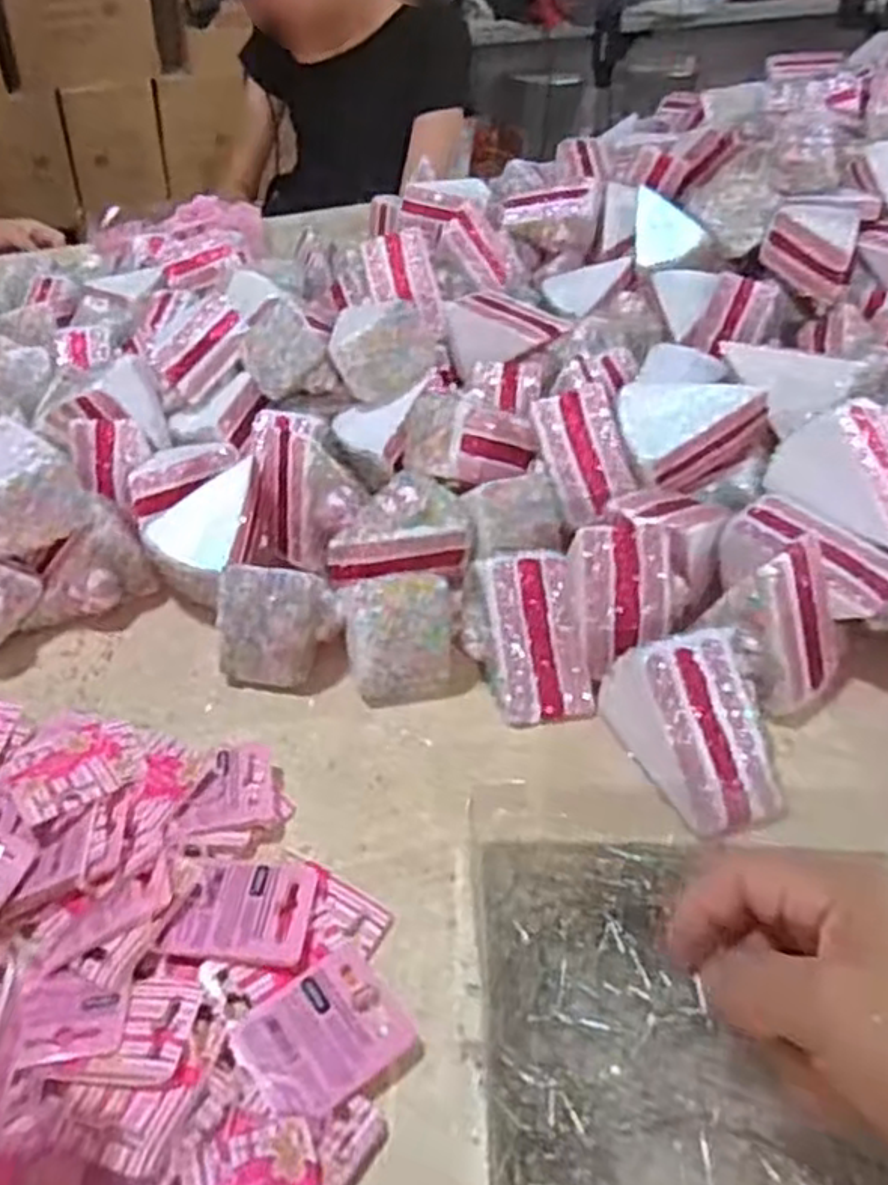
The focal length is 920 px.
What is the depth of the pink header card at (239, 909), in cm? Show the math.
Edges: (161, 938), (307, 937)
Actual size ≈ 6.4 cm
Size in the image = √((307 - 161)² + (938 - 937)²) = 146 px
Distance from the camera = focal length · actual size / size in the image = 920 · 6.4 / 146 = 40.3 cm
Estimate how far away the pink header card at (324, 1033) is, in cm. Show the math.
Edges: (259, 1093), (391, 995)
Actual size ≈ 6.4 cm
Size in the image = √((391 - 259)² + (1093 - 995)²) = 164 px
Distance from the camera = focal length · actual size / size in the image = 920 · 6.4 / 164 = 35.9 cm
